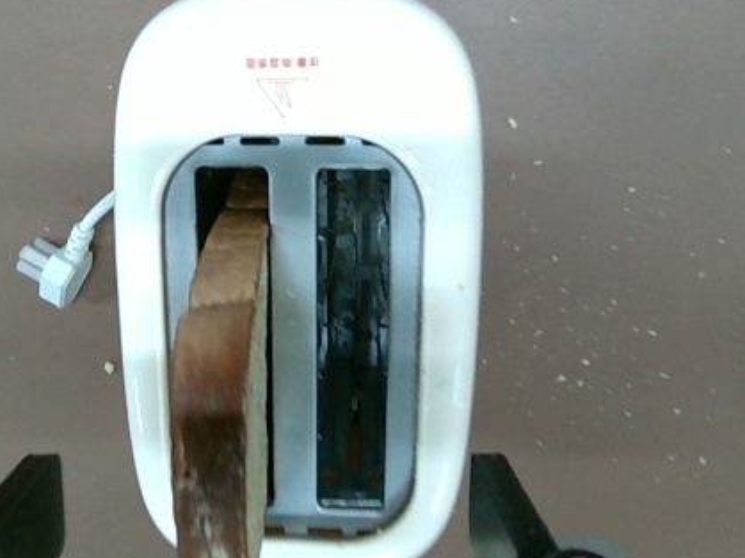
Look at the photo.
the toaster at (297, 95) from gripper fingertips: 11.5 centimetres
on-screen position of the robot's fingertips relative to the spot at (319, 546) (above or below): above
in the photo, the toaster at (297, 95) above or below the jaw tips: above
